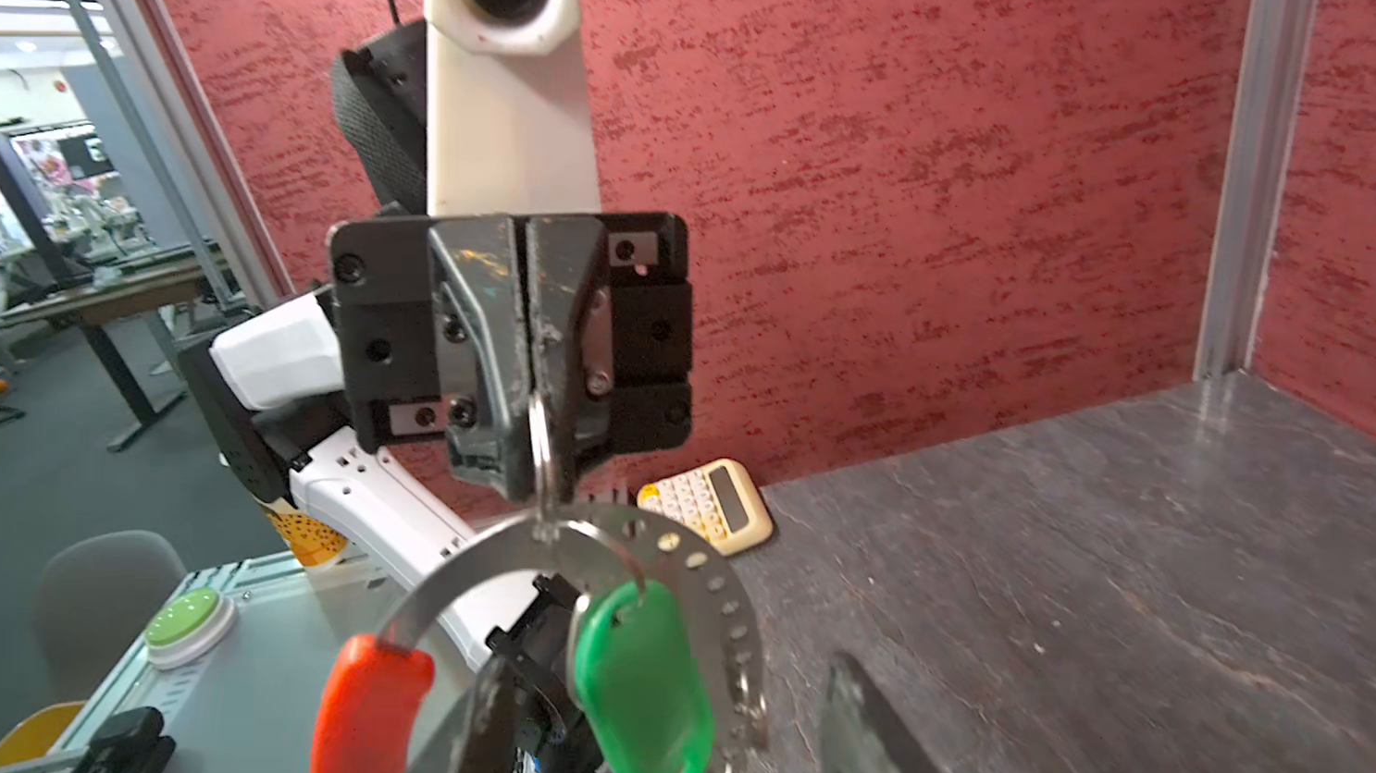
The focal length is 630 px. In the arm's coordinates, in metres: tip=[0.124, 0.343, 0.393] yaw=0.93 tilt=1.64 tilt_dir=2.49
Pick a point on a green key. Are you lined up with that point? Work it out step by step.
Green key: pixel (646, 714)
Where the gripper would land if lowered straight down: (662, 738)
Error right in the picture ≈ -0.002 m
Error up in the picture ≈ 0.002 m
Picture right, in the arm's axes = (cos(yaw), sin(yaw)) = (cos(0.93), sin(0.93)) = (0.598, 0.802)
Picture up, in the arm's axes = (-sin(yaw), cos(yaw)) = (-0.802, 0.598)
Move = error right · picture right + error up · picture up = -0.002 · (0.598, 0.802) + 0.002 · (-0.802, 0.598) = (-0.003, 0.000) m
Goal = tip + move = (0.124, 0.343) + (-0.003, 0.000) = (0.121, 0.343) m
Length of the move = √((-0.003)² + 0.000²) = 0.003 m
Lined up (within 0.02 m)? 0.003 < 0.02, so yes
